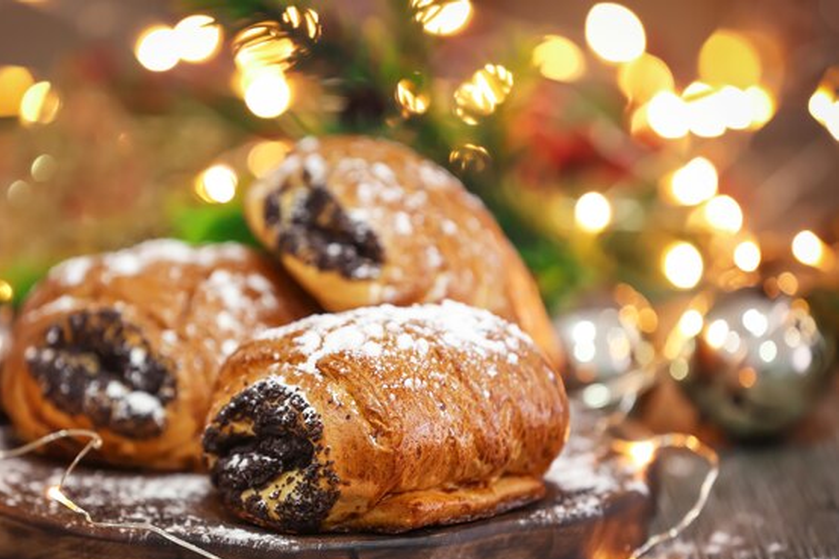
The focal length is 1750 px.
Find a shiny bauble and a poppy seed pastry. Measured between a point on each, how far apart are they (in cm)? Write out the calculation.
Shiny bauble: at (754, 364), depth: about 70.1 cm
Poppy seed pastry: at (385, 420), depth: about 51.6 cm
Offset across the image: about 15.1 cm
Depth offset = 70.1 - 51.6 = 18.5 cm
Distance = sqrt(offset across the image^2 + depth offset^2) = sqrt(15.1^2 + 18.5^2) = 23.9 cm
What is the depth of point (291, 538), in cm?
52.2
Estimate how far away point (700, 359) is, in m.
0.716
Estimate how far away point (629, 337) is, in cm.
76.3
